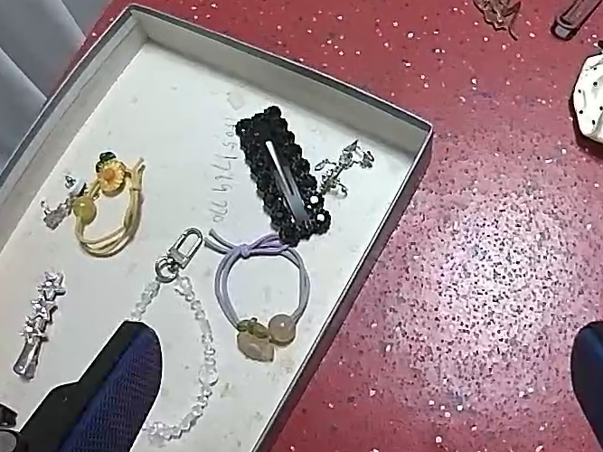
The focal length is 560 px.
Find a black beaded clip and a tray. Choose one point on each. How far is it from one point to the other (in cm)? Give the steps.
Black beaded clip: pixel (279, 171), depth ≈ 29.0 cm
Tray: pixel (159, 89), depth ≈ 32.6 cm
Difference across the image ≈ 9.7 cm
Depth difference = 32.6 − 29.0 = 3.6 cm
Straight-line distance = √(difference across the image² + depth difference²) = √(9.7² + 3.6²) = 10.3 cm
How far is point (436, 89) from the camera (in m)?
0.32
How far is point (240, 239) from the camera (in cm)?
28.3
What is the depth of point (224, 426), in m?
0.24
